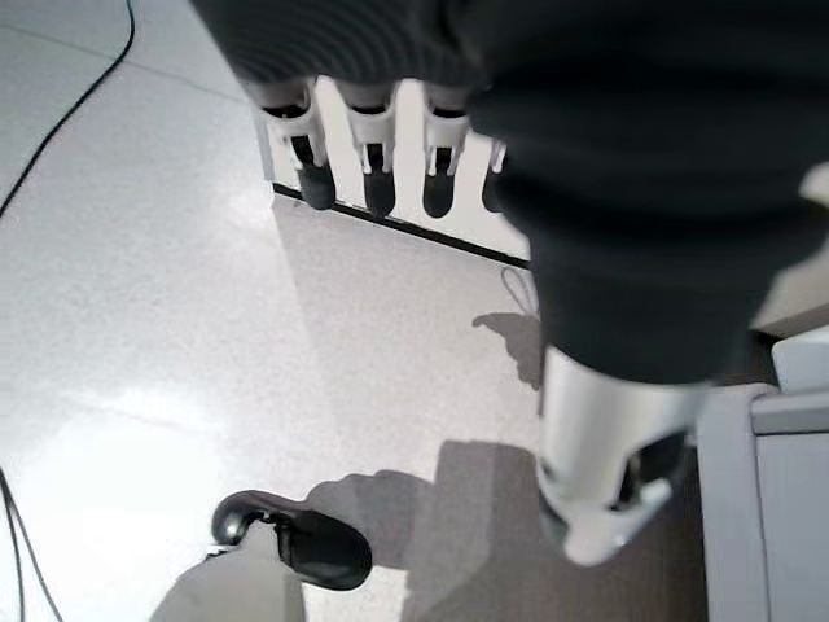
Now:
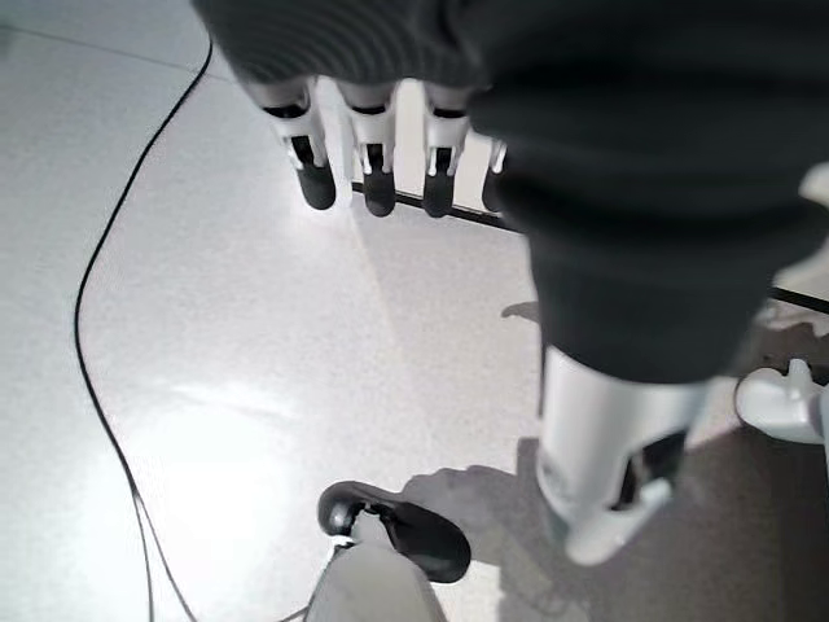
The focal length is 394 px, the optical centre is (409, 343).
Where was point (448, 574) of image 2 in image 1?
[346, 581]
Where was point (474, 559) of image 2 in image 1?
[376, 564]
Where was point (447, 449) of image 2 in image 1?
[357, 455]
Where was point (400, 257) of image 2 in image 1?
[320, 261]
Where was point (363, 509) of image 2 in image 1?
[258, 519]
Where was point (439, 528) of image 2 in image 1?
[340, 534]
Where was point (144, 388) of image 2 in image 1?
[24, 391]
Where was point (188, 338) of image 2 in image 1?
[79, 338]
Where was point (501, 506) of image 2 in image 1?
[407, 511]
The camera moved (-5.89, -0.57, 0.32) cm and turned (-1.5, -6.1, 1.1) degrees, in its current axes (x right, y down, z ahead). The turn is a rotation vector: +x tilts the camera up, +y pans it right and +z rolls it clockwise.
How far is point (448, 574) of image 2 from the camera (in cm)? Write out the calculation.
Match in image 1: (346, 581)
Lens distortion: small
Corrected for the turn = (346, 581) rotated by (1.5, 6.1, -1.1) degrees = (393, 565)
Shift in x = 393 - 448 = -55 px
Pixels from centre = 393 - 409 = -16 px
Depth = (focal length * move right - pixels from centre * move ahead) / shift = (394 * (-5.89) - (-16) * 0.32) / (-55) = (-2320.66 - (-5.12)) / (-55) = -2315.54 / (-55) = 42.1 cm
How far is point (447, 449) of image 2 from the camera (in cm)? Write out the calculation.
Match in image 1: (357, 455)
Lens distortion: small
Corrected for the turn = (357, 455) rotated by (1.5, 6.1, -1.1) degrees = (401, 444)
Shift in x = 401 - 447 = -46 px
Pixels from centre = 401 - 409 = -8 px
Depth = (focal length * move right - pixels from centre * move ahead) / shift = (394 * (-5.89) - (-8) * 0.32) / (-46) = (-2320.66 - (-2.56)) / (-46) = -2318.1 / (-46) = 50.4 cm
